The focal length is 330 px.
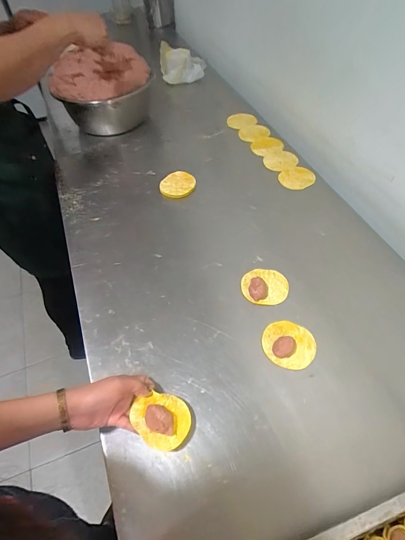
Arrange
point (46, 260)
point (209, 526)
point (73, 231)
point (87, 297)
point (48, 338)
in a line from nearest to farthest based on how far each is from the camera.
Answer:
1. point (209, 526)
2. point (87, 297)
3. point (73, 231)
4. point (46, 260)
5. point (48, 338)

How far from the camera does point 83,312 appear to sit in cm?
58.7

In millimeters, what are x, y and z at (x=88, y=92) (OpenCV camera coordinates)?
(-286, -446, 820)

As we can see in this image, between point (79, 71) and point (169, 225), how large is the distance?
0.457 metres

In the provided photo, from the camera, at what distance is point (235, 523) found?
401 millimetres

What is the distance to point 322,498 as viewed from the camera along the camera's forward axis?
411 millimetres

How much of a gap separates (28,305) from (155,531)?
4.938 feet

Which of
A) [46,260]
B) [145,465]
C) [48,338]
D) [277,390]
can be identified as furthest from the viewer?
[48,338]

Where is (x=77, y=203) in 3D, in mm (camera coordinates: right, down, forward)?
(-296, -158, 768)

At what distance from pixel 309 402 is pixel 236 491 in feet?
0.513

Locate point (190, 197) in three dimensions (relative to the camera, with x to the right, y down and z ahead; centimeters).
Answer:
(-2.8, -16.6, 74.9)

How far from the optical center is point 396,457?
1.459 feet

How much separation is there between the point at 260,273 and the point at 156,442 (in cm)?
33.1

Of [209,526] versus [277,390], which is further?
[277,390]

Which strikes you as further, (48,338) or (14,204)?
(48,338)

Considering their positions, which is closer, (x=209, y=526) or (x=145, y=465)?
(x=209, y=526)

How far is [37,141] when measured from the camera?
2.690 ft

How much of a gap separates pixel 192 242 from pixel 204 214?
0.261 feet

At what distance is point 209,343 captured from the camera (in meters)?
0.542

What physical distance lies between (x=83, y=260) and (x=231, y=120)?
57.4cm

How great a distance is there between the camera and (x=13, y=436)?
371 millimetres

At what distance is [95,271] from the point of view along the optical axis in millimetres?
638

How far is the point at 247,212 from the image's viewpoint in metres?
0.713
